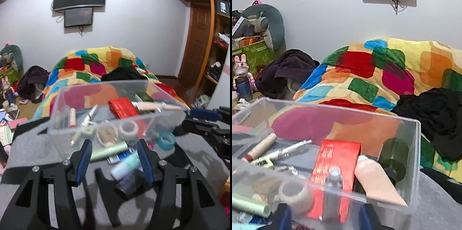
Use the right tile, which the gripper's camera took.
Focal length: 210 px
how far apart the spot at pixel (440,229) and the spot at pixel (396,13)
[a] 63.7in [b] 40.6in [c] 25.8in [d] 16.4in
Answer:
[a]
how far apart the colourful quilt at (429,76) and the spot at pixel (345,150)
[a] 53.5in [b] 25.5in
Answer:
[b]
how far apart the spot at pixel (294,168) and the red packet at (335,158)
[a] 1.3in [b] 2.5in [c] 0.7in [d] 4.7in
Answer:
[b]
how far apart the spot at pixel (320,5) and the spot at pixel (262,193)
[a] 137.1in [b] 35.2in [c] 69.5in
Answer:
[c]
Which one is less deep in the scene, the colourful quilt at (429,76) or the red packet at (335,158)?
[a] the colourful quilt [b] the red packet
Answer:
[b]
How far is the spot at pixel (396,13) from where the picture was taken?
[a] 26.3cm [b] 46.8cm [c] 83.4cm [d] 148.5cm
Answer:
[d]
